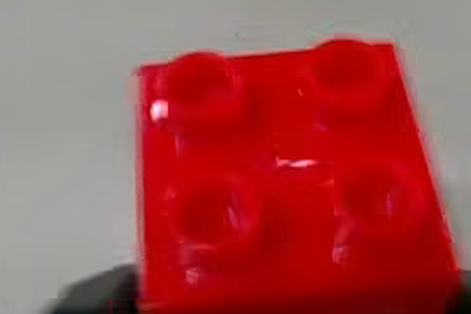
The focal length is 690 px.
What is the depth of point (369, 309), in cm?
7.7
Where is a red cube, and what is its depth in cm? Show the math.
Position in the image: (298, 266)
Edges: (140, 235), (440, 207)
Size in the image = √((440 - 140)² + (235 - 207)²) = 301 px
Real size ≈ 3.4 cm
Distance = focal length · real size / size in the image = 690 · 3.4 / 301 = 7.8 cm
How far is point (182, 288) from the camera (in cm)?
7.4
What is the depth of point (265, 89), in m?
0.086
